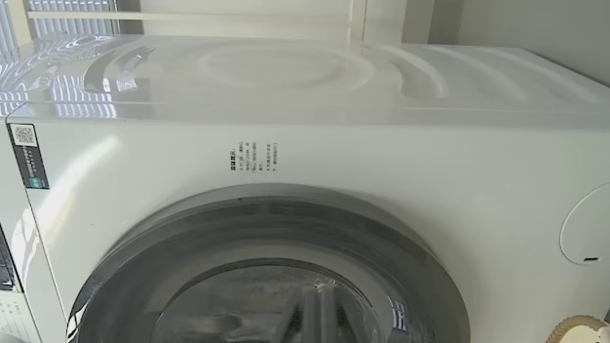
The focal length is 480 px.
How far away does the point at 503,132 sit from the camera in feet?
1.456

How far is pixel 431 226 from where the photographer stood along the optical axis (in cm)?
48.6

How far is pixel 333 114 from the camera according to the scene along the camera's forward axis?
453 millimetres

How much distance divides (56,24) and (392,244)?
0.996 m

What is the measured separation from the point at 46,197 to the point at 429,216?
0.375 m

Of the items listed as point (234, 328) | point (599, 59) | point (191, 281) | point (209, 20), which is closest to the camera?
point (191, 281)

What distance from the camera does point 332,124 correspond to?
1.420 ft

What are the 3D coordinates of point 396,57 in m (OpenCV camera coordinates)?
(0.123, -0.153, 0.661)

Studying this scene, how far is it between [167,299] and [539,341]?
17.77 inches

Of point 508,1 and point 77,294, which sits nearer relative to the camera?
point 77,294

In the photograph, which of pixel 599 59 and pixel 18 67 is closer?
pixel 18 67

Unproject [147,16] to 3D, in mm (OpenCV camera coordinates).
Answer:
(-350, -344, 1093)

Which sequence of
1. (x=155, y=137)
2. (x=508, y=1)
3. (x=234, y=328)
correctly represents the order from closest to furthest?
(x=155, y=137), (x=234, y=328), (x=508, y=1)

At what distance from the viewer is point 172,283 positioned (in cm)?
47.8

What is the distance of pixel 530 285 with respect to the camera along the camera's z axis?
532 mm

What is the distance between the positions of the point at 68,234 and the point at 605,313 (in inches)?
24.53

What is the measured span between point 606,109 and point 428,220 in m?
0.219

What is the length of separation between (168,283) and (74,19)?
85.3 cm

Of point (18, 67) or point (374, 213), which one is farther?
point (18, 67)

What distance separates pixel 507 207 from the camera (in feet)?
1.578

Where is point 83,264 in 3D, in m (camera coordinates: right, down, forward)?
(-0.229, 0.096, 0.482)

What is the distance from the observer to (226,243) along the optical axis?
440 millimetres

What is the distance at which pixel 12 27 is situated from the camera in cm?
114.2
